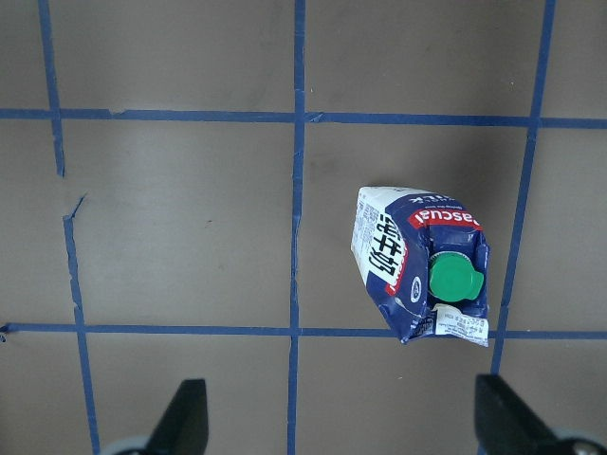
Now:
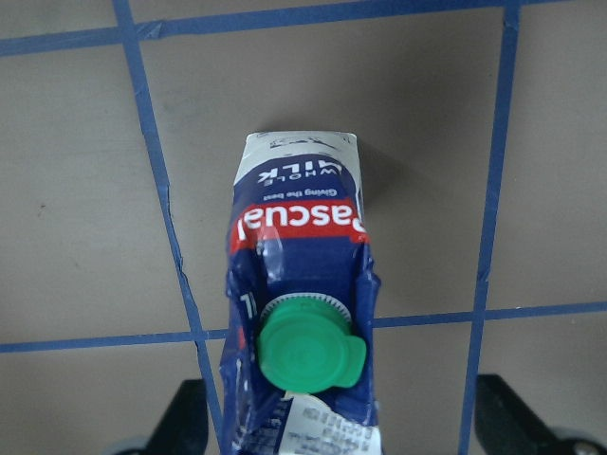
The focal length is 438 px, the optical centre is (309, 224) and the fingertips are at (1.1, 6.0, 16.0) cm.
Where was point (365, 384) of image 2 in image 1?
[481, 298]
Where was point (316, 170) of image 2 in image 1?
[445, 198]
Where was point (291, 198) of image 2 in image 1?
[440, 208]
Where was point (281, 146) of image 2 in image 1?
[405, 190]
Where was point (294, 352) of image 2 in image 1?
[447, 277]
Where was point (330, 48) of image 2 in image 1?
[421, 140]
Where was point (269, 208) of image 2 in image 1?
[431, 210]
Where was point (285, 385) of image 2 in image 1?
[441, 296]
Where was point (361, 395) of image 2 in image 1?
[478, 305]
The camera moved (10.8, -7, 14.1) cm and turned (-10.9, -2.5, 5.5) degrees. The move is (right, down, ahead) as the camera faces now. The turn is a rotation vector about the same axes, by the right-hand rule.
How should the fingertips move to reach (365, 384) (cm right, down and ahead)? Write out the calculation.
In image 1: (481, 298)
Lens distortion: small
With the camera's turn undone = (481, 298) rotated by (10.9, 2.5, -5.5) degrees = (504, 197)
Disparity in y = 197 - 384 = -187 px
Pixels from centre = 197 - 224 = -27 px
Depth = (focal length * move down - pixels from centre * move ahead) / disparity = (438 * (-7) - (-27) * 14.1) / (-187) = (-3066 - (-380.7)) / (-187) = -2685.3 / (-187) = 14.4 cm
Right of the camera = (x - centre x) * depth / focal length = (365 - 309) * 14.4 / 438 = 1.8 cm
Down from the camera = (y - centre y) * depth / focal length = (384 - 224) * 14.4 / 438 = 5.3 cm
Offset = (right, down, depth) - fingertips = (1.8, 5.3, 14.4) - (1.1, 6.0, 16.0) = (0.7, -0.7, -1.6) cm
Would the fingertips close on that exact spot? yes
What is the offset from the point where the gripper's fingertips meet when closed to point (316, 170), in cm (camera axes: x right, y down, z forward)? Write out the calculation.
In image 1: (445, 198)
Lens distortion: small
With the camera's turn undone = (445, 198) rotated by (10.9, 2.5, -5.5) degrees = (464, 97)
Disparity in x = 464 - 316 = 148 px
Pixels from centre = 464 - 309 = 155 px
Depth = (focal length * move right - pixels from centre * move ahead) / disparity = (438 * 10.8 - 155 * 14.1) / 148 = (4730.4 - 2185.5) / 148 = 2544.9 / 148 = 17.2 cm
Right of the camera = (x - centre x) * depth / focal length = (316 - 309) * 17.2 / 438 = 0.3 cm
Down from the camera = (y - centre y) * depth / focal length = (170 - 224) * 17.2 / 438 = -2.1 cm
Offset = (right, down, depth) - fingertips = (0.3, -2.1, 17.2) - (1.1, 6.0, 16.0) = (-0.8, -8.1, 1.2) cm
Would the fingertips close on that exact spot? no
